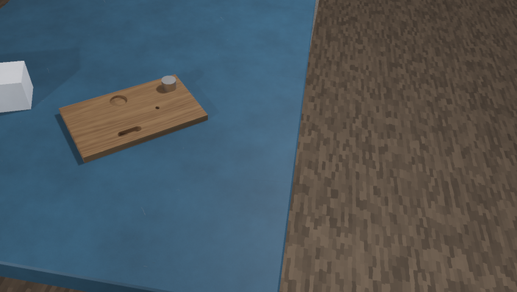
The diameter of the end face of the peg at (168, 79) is 2 centimeters.
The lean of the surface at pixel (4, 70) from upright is 90 degrees.
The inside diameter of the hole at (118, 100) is 2 centimeters.
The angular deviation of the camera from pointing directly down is 45 degrees.
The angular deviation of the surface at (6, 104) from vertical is 0 degrees.
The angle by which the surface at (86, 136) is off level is 0 degrees.
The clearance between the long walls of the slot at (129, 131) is 1 centimeter.
